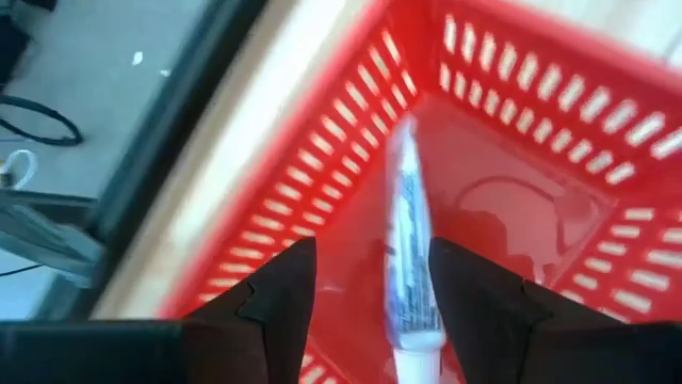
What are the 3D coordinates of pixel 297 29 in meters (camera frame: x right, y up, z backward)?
(-0.025, 0.088, -0.183)

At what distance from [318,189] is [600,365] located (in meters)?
0.111

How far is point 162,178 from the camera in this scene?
0.632 ft

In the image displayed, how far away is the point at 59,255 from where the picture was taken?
0.172 meters

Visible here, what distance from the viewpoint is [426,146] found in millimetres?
151

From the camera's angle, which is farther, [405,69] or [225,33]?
[225,33]

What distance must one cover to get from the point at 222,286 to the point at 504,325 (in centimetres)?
10.4

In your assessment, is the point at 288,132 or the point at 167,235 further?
the point at 167,235

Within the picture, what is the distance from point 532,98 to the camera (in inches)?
4.41

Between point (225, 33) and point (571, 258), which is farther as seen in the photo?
point (225, 33)

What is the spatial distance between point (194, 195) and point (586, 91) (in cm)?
18.0

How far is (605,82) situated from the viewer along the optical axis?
9.0cm

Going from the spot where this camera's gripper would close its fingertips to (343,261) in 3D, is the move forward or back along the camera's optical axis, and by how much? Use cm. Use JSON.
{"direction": "forward", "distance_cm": 4.7}

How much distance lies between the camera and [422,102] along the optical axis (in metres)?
0.154

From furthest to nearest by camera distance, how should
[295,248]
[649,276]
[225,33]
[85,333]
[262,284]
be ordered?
[225,33], [649,276], [295,248], [262,284], [85,333]

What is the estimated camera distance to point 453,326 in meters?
0.089

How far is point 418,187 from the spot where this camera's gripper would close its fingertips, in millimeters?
31

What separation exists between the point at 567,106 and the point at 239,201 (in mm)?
110

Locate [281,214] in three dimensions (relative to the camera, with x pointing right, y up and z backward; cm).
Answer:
(-2.4, -0.8, -13.6)

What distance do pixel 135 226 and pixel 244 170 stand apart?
72mm

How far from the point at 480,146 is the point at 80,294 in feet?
0.707

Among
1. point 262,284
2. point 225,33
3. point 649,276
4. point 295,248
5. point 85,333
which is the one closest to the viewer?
point 85,333

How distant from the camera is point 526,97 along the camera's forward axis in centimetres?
11.3

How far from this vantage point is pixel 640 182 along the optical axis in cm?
11.2

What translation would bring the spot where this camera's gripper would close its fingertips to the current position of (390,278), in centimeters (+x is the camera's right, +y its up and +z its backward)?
(0.7, -1.1, -1.4)

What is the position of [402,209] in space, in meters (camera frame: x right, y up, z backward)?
(0.021, -0.005, -0.122)

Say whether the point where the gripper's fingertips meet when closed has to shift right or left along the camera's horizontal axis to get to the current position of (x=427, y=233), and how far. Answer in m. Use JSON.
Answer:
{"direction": "right", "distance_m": 0.019}
